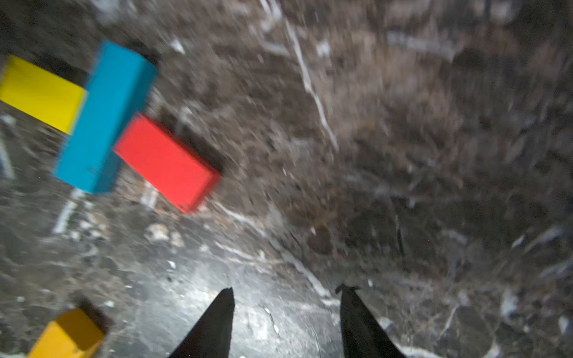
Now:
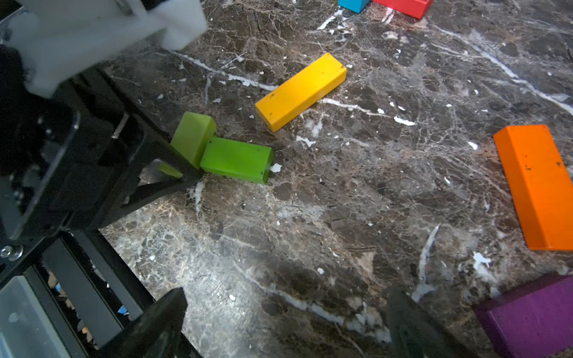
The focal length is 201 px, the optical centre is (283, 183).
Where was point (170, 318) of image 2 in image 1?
on the gripper
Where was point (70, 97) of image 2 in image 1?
out of view
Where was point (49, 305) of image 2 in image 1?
out of view
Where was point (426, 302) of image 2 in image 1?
out of view
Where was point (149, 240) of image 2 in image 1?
out of view
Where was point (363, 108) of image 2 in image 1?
out of view
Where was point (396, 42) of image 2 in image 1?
[167, 247]
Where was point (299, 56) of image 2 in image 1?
[39, 293]
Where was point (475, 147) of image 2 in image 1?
out of view
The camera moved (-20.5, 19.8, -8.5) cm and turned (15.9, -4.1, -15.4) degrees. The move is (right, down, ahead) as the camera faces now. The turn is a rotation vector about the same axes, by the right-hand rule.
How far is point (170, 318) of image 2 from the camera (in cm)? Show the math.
In image 1: it moves with the camera, so can't triangulate
Estimated depth: about 8.0 cm
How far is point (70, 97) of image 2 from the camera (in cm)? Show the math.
In image 1: out of view, so can't triangulate
Estimated depth: about 9.0 cm
